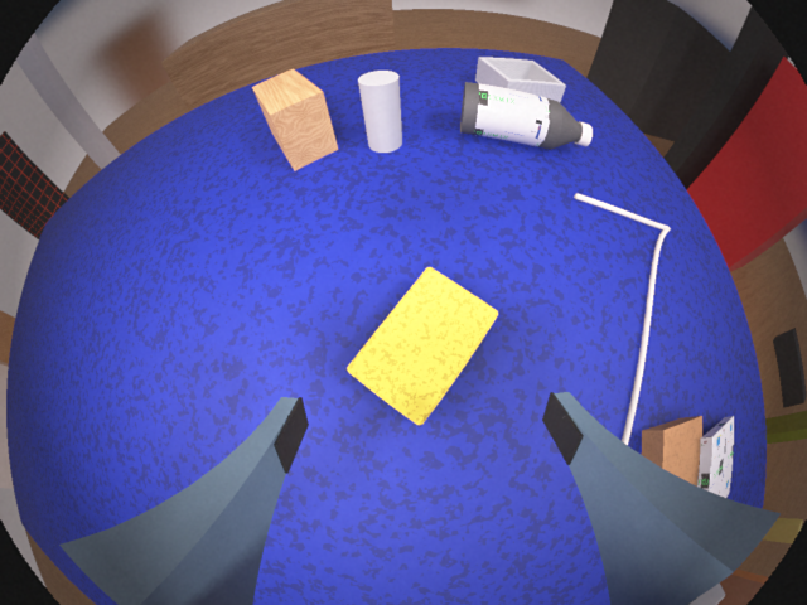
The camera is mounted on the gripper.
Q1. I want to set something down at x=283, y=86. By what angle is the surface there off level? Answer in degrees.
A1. 0°.

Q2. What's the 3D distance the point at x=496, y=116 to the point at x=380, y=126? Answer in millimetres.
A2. 124 mm.

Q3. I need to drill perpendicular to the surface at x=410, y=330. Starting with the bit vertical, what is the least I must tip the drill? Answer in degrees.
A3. 0°.

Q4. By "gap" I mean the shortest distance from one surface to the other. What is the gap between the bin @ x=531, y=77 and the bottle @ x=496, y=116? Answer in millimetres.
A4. 47 mm.

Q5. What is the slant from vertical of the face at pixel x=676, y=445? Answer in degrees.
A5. 90°.

